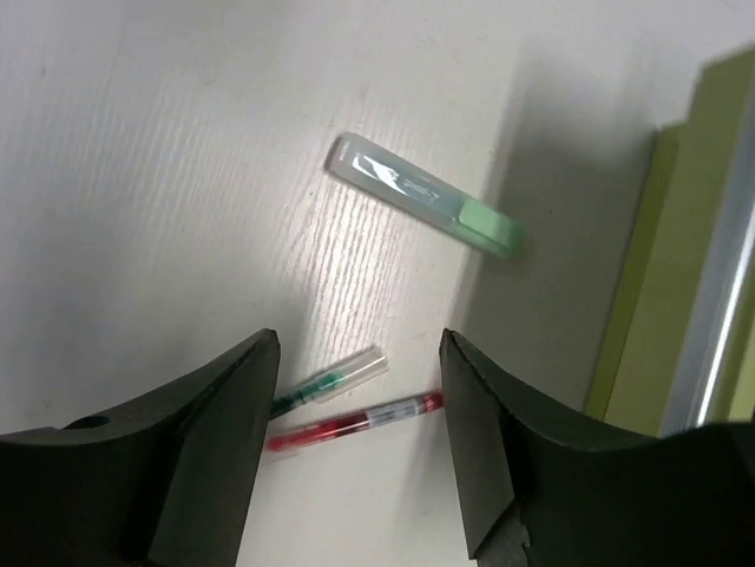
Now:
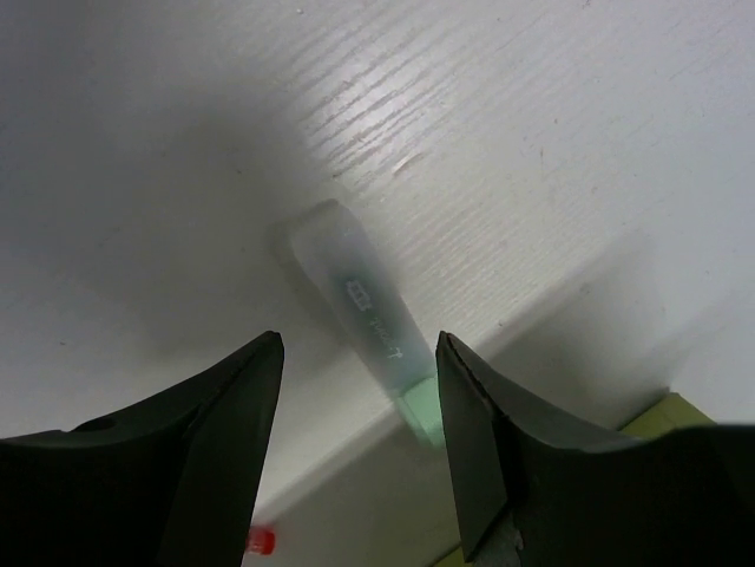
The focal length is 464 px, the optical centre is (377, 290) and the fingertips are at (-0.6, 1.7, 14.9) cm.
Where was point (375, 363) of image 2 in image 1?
[424, 212]
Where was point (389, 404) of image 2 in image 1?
[462, 245]
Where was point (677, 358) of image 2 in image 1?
[644, 92]
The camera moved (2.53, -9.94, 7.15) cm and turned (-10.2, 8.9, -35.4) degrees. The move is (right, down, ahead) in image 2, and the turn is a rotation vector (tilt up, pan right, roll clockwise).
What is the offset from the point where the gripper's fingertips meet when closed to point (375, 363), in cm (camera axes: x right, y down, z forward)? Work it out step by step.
In image 1: (424, 212)
Lens distortion: small
Without the rotation = (424, 212) rotated by (10.2, -8.9, 35.4) degrees = (419, 152)
Disparity in y = 152 − 363 = -211 px
Pixels from centre = 152 − 290 = -138 px
Depth = (focal length × move down − pixels from centre × move ahead) ÷ disparity = (464 × (-9.94) − (-138) × 7.15) ÷ (-211) = (-4612.16 − (-986.7)) ÷ (-211) = -3625.46 ÷ (-211) = 17.2 cm
Right of the camera = (x − centre x) × depth ÷ focal length = (375 − 377) × 17.2 ÷ 464 = -0.1 cm
Down from the camera = (y − centre y) × depth ÷ focal length = (363 − 290) × 17.2 ÷ 464 = 2.7 cm
From the fingertips = (right, down, depth) − fingertips = (-0.1, 2.7, 17.2) − (-0.6, 1.7, 14.9) = (0.5, 1.0, 2.3) cm
If I closed now, would that point be between the fingertips? no
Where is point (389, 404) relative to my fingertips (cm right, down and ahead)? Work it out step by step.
In image 1: (462, 245)
Lens distortion: small
Without the rotation = (462, 245) rotated by (10.2, -8.9, 35.4) degrees = (430, 203)
Disparity in y = 203 − 404 = -201 px
Pixels from centre = 203 − 290 = -87 px
Depth = (focal length × move down − pixels from centre × move ahead) ÷ disparity = (464 × (-9.94) − (-87) × 7.15) ÷ (-201) = (-4612.16 − (-622.05)) ÷ (-201) = -3990.11 ÷ (-201) = 19.9 cm
Right of the camera = (x − centre x) × depth ÷ focal length = (389 − 377) × 19.9 ÷ 464 = 0.5 cm
Down from the camera = (y − centre y) × depth ÷ focal length = (404 − 290) × 19.9 ÷ 464 = 4.9 cm
From the fingertips = (right, down, depth) − fingertips = (0.5, 4.9, 19.9) − (-0.6, 1.7, 14.9) = (1.1, 3.2, 5.0) cm
If I closed now, would that point be between the fingertips? no
